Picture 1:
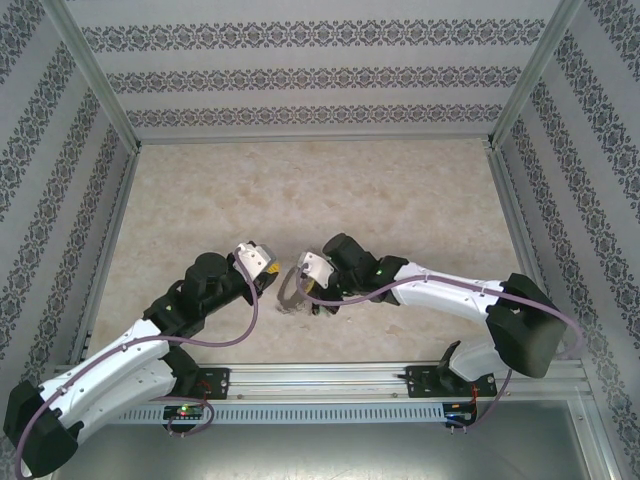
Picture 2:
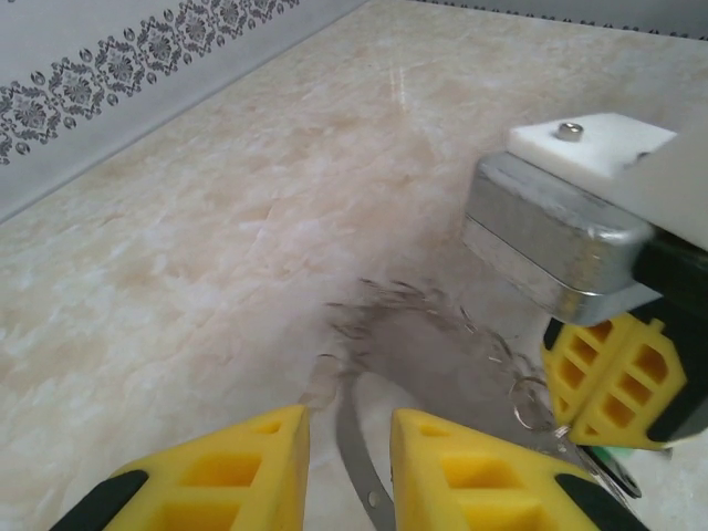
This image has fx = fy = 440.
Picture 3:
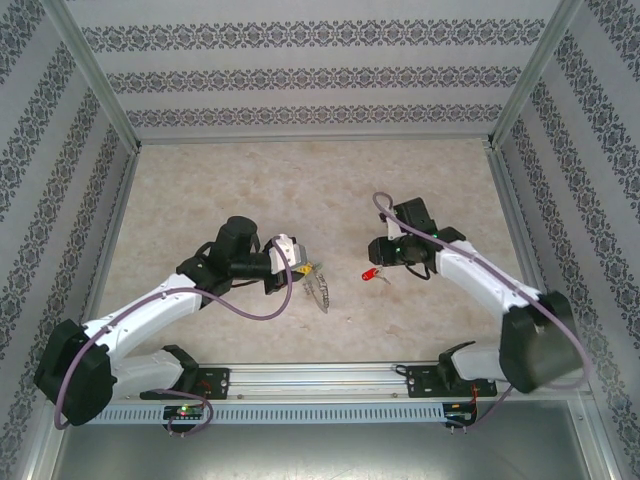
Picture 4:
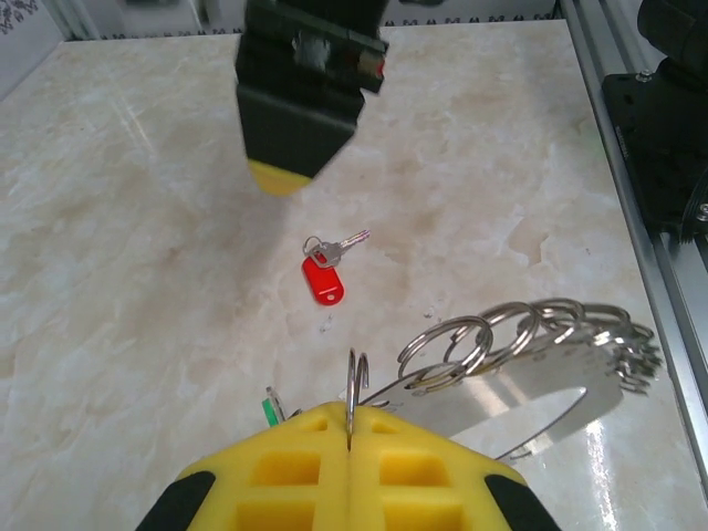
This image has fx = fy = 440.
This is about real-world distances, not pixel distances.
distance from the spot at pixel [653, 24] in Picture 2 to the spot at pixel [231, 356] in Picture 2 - 70 centimeters.
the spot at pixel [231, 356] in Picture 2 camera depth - 32 centimeters.
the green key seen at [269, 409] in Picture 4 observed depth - 28 centimeters.
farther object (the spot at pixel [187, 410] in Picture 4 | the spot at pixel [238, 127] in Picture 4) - The spot at pixel [238, 127] in Picture 4.
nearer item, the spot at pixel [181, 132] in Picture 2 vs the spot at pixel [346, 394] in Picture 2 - The spot at pixel [346, 394] in Picture 2.
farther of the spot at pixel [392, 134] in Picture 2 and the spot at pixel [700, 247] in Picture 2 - The spot at pixel [392, 134] in Picture 2.
